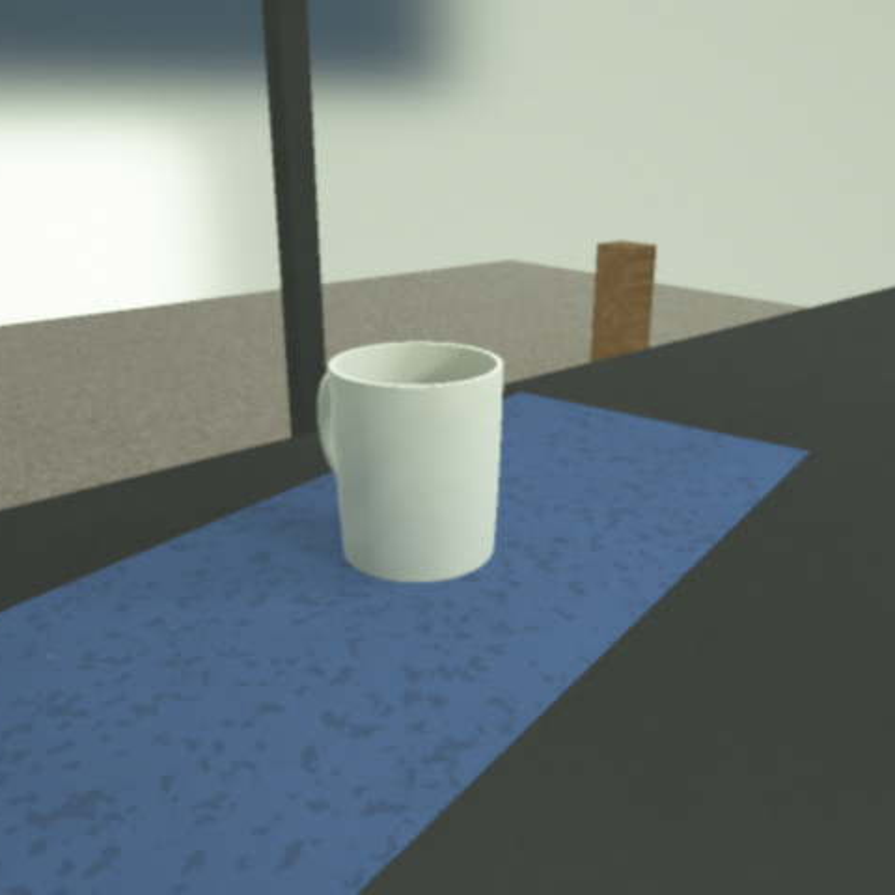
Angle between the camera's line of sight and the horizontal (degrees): 20
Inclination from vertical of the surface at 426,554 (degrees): 3
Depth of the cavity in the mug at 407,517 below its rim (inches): 3.2
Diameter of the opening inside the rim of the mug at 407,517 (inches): 2.7
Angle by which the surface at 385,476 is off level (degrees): 88
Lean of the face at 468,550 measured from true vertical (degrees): 3
